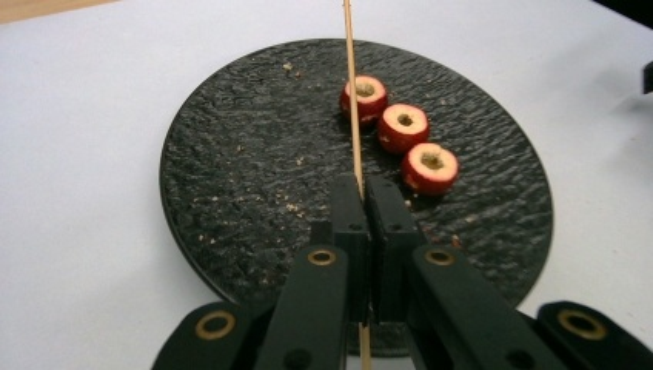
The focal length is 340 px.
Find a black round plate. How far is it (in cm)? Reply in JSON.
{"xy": [257, 147], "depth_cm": 18.9}
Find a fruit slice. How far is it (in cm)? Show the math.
Position in the image: (402, 127)
Edge pixels: (378, 128), (428, 128)
Apparent size = 428 − 378 = 50 px
Physical size ≈ 2.9 cm
Depth = focal length × physical size / apparent size = 340 × 2.9 / 50 = 19.7 cm
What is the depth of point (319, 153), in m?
0.196
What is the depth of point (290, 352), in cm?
4.8
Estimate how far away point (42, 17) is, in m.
0.256
